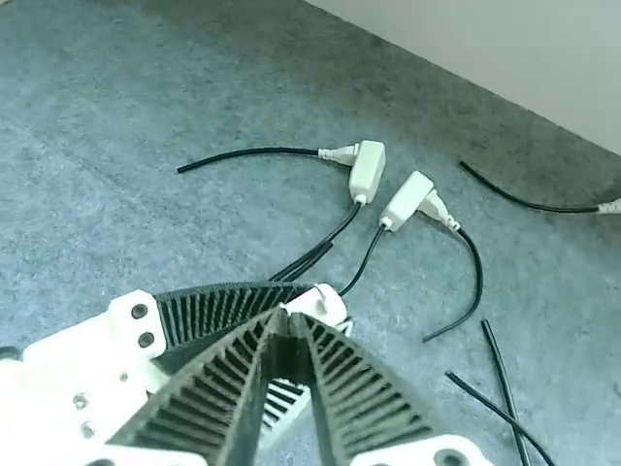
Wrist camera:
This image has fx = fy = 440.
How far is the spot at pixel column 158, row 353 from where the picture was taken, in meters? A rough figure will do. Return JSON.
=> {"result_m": 0.15}
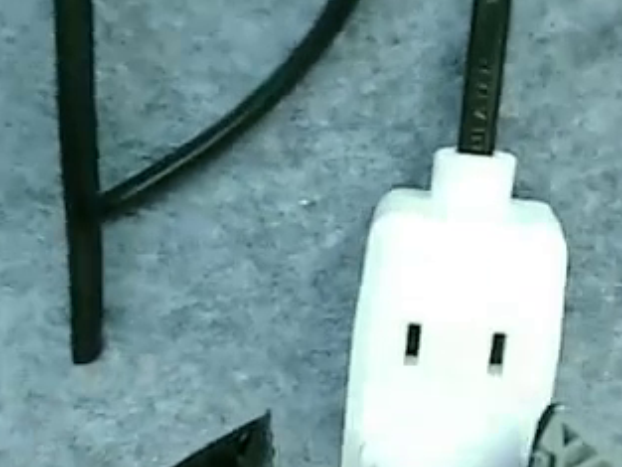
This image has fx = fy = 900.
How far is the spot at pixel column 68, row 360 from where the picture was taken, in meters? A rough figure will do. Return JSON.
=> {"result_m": 0.15}
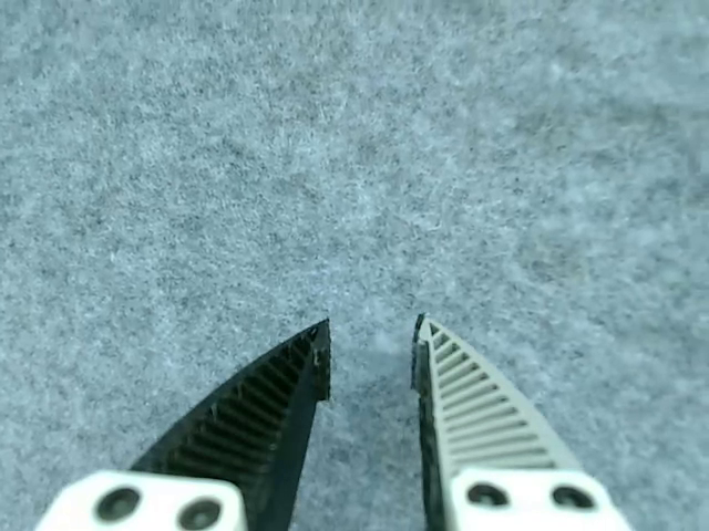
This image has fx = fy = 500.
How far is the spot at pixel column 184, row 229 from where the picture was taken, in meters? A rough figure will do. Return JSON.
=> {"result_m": 0.14}
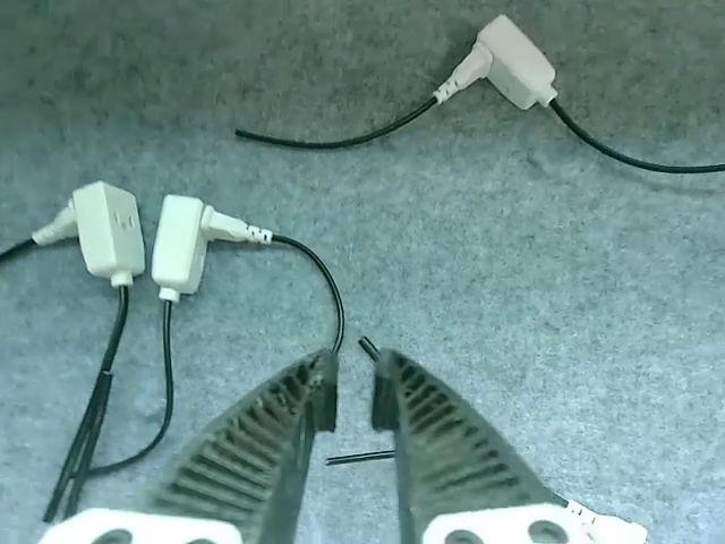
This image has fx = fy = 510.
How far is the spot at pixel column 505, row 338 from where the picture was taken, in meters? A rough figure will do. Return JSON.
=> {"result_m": 0.29}
